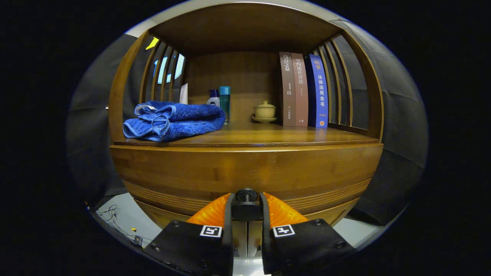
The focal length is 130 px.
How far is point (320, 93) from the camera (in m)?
0.278
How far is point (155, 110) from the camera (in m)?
0.188
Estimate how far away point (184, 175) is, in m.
0.133
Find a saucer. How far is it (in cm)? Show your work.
Location: (264, 120)
Edges: (253, 119), (274, 120)
Apparent size = √((274 − 253)² + (120 − 119)²) = 21 px
Actual size ≈ 6.7 cm
Depth = focal length × actual size ÷ apparent size = 130 × 6.7 ÷ 21 = 41.5 cm
